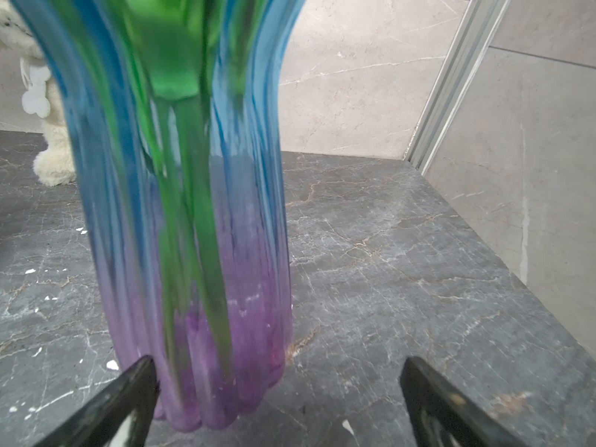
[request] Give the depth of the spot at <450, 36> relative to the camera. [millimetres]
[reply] 399 mm
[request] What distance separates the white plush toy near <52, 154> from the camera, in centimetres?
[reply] 27.3 cm
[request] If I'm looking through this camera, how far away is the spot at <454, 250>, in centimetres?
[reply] 31.0 cm
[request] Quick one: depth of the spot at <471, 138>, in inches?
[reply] 16.5 in
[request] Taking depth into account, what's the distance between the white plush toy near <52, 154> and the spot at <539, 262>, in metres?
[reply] 0.601 m
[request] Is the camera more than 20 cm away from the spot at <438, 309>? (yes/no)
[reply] yes
